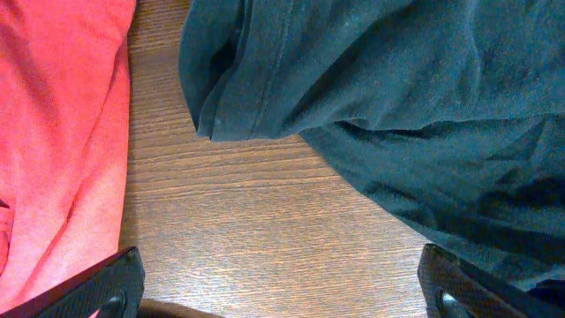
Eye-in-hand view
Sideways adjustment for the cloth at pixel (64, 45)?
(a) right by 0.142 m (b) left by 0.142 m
b
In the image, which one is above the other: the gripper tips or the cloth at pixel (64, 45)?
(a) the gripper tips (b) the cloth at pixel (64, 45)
b
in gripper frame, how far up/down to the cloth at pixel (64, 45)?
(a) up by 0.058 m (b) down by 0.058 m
a
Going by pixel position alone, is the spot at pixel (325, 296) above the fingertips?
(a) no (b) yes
a
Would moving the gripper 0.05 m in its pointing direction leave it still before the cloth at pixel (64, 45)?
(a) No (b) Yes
b
